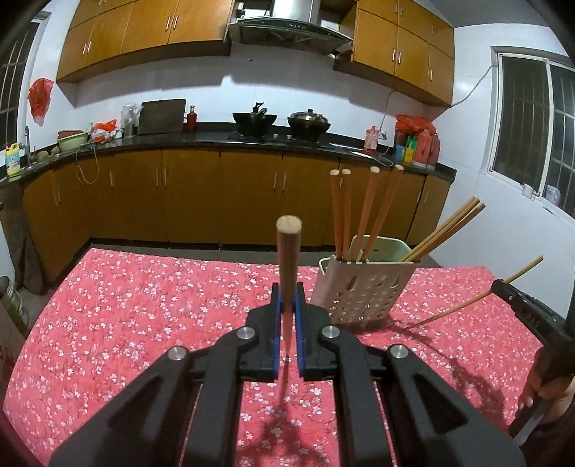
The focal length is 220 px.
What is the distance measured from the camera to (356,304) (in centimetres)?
28.5

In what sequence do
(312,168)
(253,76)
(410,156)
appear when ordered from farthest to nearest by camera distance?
(410,156) → (253,76) → (312,168)

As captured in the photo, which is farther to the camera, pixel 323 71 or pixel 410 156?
pixel 410 156

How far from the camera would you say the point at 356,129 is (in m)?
1.782

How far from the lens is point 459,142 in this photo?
1.412m

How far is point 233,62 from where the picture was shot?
4.451ft

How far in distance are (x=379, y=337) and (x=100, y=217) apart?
1.779 m

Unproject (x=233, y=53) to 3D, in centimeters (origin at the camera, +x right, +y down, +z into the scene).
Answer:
(-43.7, -145.1, 131.1)

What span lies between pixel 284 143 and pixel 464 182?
1544mm

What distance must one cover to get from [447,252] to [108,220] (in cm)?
278.3

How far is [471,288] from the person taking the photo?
0.449m

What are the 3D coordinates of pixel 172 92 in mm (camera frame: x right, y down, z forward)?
(-942, -1155, 1370)

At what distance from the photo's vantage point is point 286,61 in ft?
4.653

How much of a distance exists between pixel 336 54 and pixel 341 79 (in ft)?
0.796

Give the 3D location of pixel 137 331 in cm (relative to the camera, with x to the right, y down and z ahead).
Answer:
(-21.8, 14.2, 24.7)

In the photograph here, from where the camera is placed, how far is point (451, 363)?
0.819 ft

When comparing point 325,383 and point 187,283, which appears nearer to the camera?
point 325,383

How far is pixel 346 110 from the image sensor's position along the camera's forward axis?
1688 millimetres

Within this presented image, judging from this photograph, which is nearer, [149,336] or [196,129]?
[149,336]

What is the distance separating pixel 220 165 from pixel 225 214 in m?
0.322

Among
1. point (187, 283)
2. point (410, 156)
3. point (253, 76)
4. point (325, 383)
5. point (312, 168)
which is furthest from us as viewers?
point (410, 156)

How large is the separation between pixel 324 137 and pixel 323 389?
187.6 centimetres

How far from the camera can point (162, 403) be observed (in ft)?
0.125
